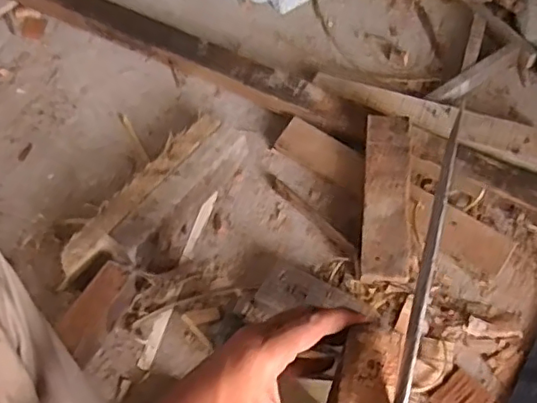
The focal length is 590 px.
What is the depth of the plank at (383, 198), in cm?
81.4
